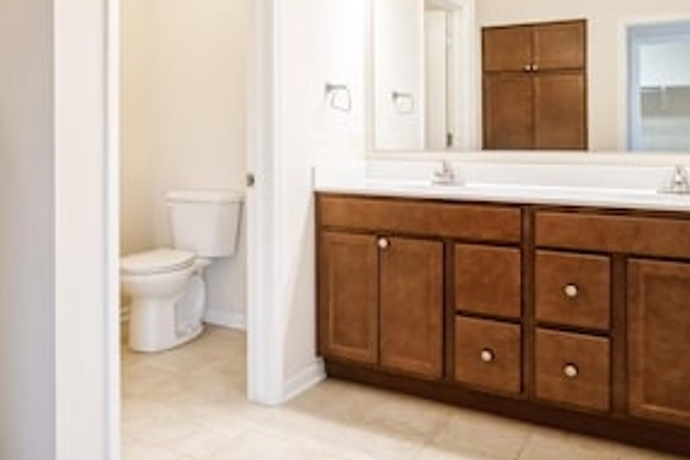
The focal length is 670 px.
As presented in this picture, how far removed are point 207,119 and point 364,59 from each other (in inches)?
40.1

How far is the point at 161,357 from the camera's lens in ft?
10.8

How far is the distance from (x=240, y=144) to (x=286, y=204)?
1024 millimetres

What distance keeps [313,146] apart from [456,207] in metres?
0.68

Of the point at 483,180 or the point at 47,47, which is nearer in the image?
the point at 47,47

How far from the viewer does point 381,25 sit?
3265 mm

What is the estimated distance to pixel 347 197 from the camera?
2.90 m

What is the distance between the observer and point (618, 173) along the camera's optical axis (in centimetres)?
292

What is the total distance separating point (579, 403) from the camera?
102 inches

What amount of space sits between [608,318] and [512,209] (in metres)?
0.48

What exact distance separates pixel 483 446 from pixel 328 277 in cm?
88

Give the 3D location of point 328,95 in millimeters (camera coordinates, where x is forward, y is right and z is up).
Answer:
(3012, -88, 621)

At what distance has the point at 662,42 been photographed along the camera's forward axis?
9.22 feet

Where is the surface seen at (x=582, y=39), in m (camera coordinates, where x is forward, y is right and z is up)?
(2.92, 0.98, 0.82)

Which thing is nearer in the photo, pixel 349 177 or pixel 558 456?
pixel 558 456

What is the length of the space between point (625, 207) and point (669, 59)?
0.77 meters

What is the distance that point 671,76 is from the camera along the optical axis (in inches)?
110

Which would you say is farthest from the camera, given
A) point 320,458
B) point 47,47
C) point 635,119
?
point 635,119

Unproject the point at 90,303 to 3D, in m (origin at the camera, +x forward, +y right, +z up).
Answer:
(1.86, -0.73, -0.21)

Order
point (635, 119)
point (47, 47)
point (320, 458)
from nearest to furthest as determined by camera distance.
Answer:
point (47, 47)
point (320, 458)
point (635, 119)

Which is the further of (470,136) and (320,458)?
(470,136)

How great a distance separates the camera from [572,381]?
259cm

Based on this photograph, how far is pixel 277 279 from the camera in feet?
9.00
